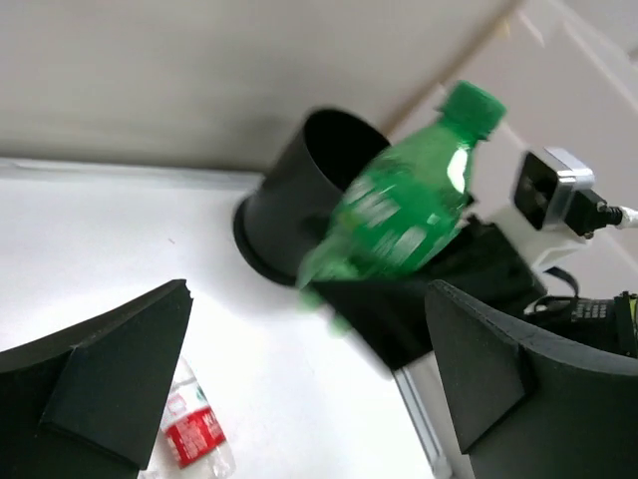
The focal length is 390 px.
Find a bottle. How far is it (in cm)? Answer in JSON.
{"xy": [397, 215], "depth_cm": 21.1}
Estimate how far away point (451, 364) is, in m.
0.122
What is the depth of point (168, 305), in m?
0.130
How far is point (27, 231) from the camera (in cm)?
54.3
